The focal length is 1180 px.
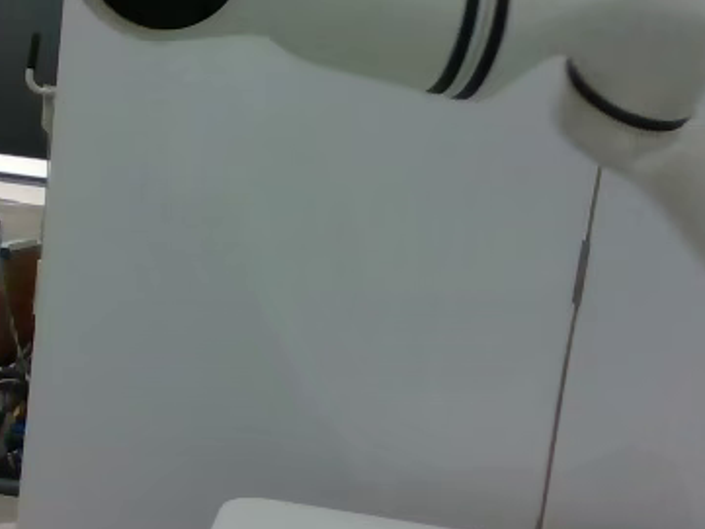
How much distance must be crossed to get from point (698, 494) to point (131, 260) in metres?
0.399

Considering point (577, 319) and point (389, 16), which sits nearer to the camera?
point (389, 16)

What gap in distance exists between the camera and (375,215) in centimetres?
76.9

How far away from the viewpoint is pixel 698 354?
0.760 meters

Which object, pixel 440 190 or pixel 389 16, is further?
pixel 440 190

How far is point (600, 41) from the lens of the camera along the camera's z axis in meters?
0.464

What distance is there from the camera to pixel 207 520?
822 millimetres

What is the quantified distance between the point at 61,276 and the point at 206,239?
109mm

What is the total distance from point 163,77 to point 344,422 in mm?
260

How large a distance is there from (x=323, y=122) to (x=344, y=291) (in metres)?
0.112

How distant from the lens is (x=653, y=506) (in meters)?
0.779

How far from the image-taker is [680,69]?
0.470 metres

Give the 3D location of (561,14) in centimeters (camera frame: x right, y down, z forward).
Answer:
(7.8, -9.4, 45.5)

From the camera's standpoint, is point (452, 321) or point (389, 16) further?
point (452, 321)

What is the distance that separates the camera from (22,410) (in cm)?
207.8

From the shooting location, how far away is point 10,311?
2.070 metres

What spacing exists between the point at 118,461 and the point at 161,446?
0.035 meters

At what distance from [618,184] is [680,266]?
6.4cm

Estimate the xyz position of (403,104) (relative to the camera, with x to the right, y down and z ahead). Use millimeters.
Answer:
(32, -102, 755)

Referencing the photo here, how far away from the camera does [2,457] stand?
207.1cm

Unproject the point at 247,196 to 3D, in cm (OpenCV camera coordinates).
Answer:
(-7.0, -4.5, 77.8)
